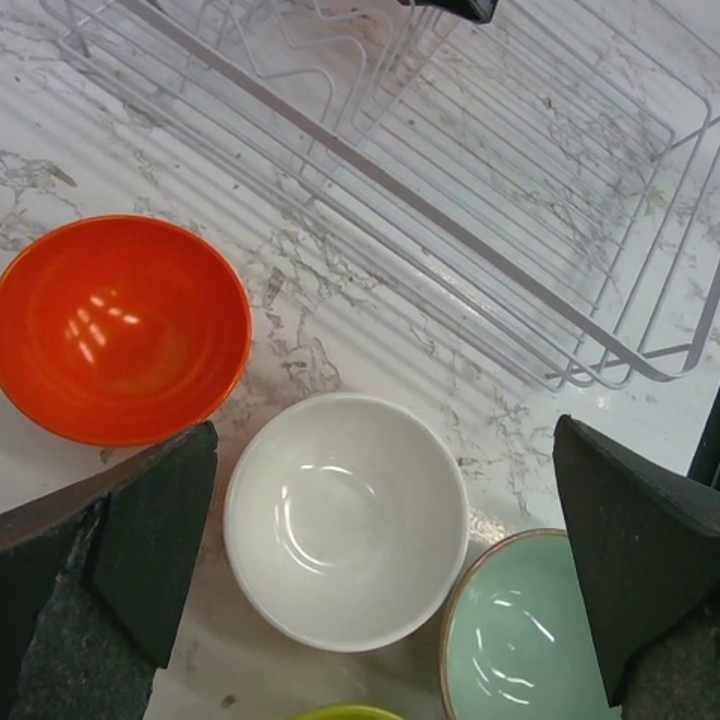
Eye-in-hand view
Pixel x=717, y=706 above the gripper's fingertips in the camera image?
No.
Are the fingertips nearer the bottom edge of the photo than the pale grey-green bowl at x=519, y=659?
No.
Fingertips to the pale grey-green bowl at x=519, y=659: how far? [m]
0.216 meters in a straight line.
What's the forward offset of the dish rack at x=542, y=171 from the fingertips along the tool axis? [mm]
The dish rack at x=542, y=171 is 316 millimeters ahead.
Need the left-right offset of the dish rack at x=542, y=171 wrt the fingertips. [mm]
119 millimeters right, more or less.
